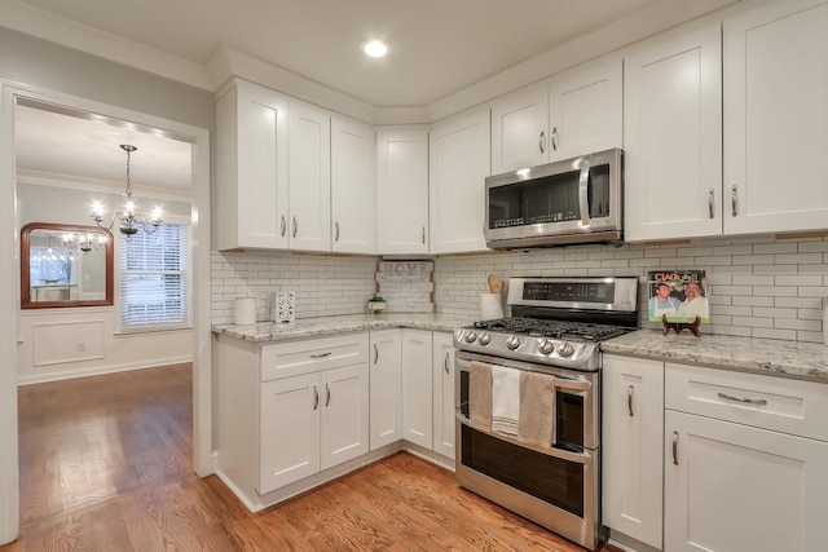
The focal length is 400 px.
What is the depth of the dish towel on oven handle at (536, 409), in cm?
190.9
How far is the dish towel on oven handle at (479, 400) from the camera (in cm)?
215.0
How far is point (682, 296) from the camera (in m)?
1.989
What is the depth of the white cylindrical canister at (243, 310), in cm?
255.3
